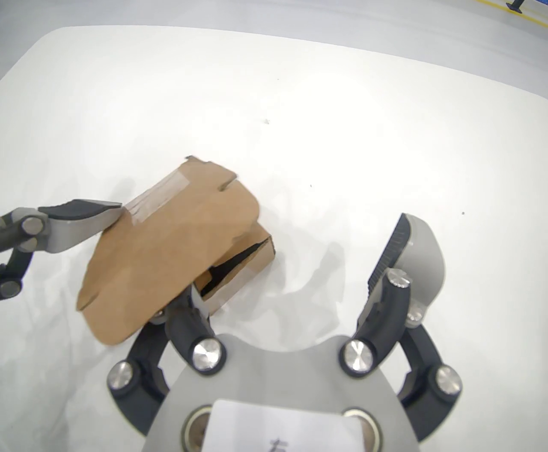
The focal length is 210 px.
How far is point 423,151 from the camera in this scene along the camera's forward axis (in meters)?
0.247

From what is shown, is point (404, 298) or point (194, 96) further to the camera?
point (194, 96)

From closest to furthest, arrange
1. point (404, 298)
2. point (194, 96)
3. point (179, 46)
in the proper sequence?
1. point (404, 298)
2. point (194, 96)
3. point (179, 46)

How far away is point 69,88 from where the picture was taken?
0.949ft

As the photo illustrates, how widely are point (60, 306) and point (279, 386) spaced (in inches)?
10.01

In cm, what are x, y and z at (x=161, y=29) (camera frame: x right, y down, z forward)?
(-21.2, -33.0, 33.8)

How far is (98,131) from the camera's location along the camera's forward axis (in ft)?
0.846

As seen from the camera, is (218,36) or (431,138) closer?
(431,138)

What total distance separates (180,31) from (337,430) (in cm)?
50.4

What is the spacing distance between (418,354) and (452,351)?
0.156 meters

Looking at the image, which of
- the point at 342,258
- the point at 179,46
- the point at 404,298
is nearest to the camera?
the point at 404,298

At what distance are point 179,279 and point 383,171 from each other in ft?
0.765

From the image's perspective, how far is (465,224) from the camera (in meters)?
0.215

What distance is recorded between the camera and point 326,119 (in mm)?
264

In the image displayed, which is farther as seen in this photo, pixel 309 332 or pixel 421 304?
pixel 309 332

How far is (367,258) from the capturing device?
202mm

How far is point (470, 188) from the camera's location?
0.230 m

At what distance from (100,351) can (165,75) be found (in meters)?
0.354

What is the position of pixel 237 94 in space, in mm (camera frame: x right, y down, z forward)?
(-59, -167, 279)

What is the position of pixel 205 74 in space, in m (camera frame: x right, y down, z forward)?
(-0.110, -0.208, 0.294)

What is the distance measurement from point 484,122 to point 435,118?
0.228 feet

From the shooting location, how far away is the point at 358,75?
0.954ft

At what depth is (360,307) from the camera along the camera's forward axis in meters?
0.186
